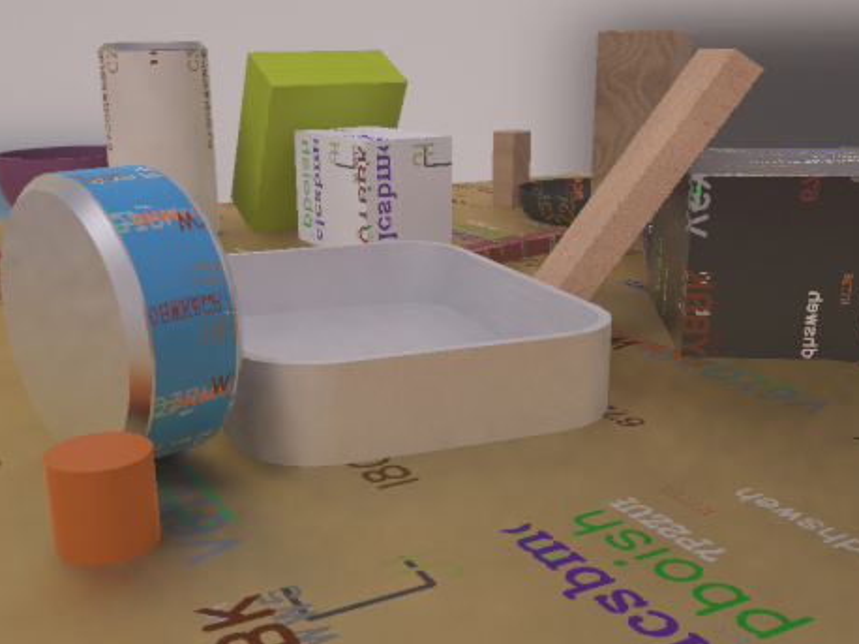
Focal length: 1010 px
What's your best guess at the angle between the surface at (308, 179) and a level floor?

approximately 90°

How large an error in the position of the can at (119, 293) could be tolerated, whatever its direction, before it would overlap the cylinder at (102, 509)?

approximately 7 mm

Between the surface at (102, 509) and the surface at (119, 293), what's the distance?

approximately 54 mm

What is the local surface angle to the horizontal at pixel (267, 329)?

approximately 0°

